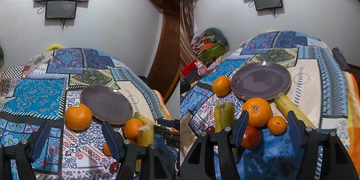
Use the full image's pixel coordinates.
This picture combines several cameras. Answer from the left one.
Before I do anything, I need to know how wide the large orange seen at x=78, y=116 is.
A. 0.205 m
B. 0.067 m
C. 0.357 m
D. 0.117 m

B. 0.067 m

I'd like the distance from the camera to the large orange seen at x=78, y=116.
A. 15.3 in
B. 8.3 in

B. 8.3 in

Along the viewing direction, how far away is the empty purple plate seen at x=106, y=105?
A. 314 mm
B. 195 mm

A. 314 mm

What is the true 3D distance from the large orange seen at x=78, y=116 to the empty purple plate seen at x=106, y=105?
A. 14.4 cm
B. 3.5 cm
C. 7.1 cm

A. 14.4 cm

